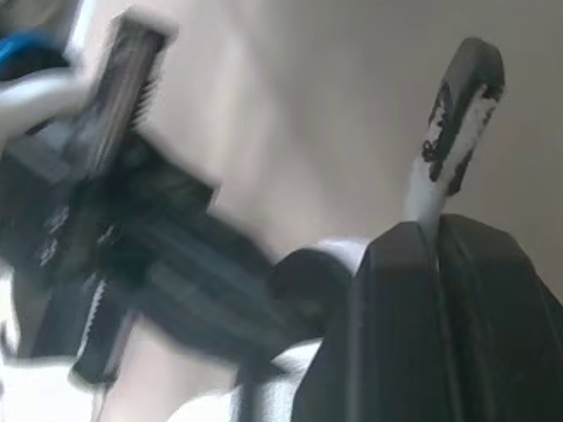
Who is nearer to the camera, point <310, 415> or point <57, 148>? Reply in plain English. Point <310, 415> is closer to the camera.
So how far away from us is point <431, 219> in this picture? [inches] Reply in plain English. The camera is 3.3 inches from point <431, 219>.
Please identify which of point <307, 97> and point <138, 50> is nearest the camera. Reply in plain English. Point <138, 50> is closer to the camera.
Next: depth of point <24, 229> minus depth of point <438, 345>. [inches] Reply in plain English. Looks like 4.9 inches.
